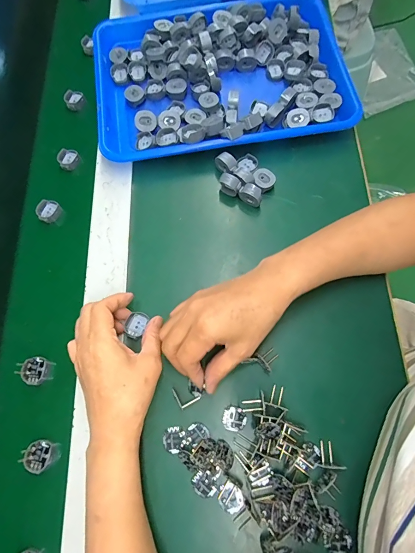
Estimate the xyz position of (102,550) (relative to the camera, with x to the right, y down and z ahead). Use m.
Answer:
(-0.081, 0.211, 0.257)

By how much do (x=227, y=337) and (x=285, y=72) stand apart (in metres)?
0.376

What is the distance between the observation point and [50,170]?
0.449 meters

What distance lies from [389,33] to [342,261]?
1.481 m

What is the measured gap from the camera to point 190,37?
471 mm

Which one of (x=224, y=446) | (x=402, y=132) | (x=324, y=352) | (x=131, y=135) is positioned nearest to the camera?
(x=224, y=446)

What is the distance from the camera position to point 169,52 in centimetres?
45.7

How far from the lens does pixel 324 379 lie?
351 millimetres

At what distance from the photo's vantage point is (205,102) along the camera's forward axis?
1.426ft

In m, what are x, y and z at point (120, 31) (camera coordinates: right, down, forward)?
(-0.127, -0.356, 0.486)

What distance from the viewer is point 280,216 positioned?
1.321 ft

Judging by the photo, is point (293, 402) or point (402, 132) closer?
point (293, 402)

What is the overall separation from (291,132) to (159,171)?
173 millimetres

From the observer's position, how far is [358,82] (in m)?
1.310

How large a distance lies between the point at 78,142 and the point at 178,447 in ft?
1.336

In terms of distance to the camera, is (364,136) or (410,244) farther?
(364,136)

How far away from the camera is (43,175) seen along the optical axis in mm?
447

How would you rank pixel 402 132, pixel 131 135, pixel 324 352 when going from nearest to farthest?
pixel 324 352 → pixel 131 135 → pixel 402 132

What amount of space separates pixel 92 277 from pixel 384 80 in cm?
152.1

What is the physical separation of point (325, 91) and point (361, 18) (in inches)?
19.86

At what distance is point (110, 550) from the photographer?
255 millimetres

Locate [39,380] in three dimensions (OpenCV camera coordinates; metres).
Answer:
(-0.182, 0.113, 0.362)

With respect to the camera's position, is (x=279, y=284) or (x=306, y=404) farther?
(x=306, y=404)
